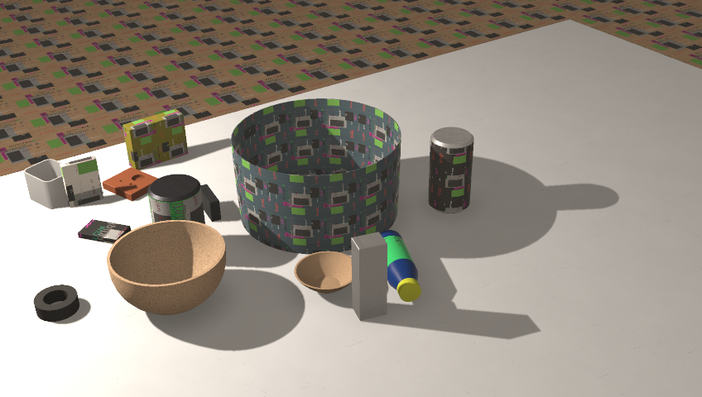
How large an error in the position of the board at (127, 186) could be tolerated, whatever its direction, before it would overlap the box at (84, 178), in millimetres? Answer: Roughly 17 millimetres.
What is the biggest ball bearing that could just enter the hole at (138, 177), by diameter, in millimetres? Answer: Roughly 22 millimetres.
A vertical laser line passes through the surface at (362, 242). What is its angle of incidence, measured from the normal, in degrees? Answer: Roughly 0°.
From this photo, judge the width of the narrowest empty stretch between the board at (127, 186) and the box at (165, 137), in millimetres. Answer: Roughly 9 millimetres.
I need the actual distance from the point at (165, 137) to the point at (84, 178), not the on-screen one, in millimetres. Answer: Roughly 174 millimetres.
